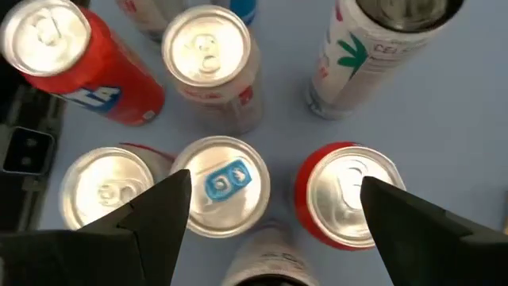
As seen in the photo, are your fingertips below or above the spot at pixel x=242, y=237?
above
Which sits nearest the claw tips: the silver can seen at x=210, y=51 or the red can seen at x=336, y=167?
the red can
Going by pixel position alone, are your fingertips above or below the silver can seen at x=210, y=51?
below
